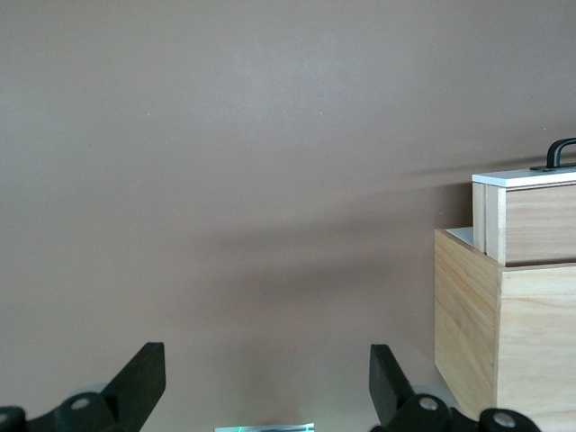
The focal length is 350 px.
### Give me the range from the camera to the box @ 503,351.
[a] 802 millimeters
[b] 565 millimeters
[c] 397 millimeters
[d] 1140 millimeters
c

### From where the camera sits, does the point at 196,238 lie nearer than the pulled-out drawer @ 535,220?
[a] Yes
[b] No
b

### Quick sanity check: the point at 530,52 more than 350 millimeters out from the camera?
[a] No
[b] Yes
b

### What's the depth to the point at 101,415?
[a] 154 millimeters
[b] 100 millimeters
b

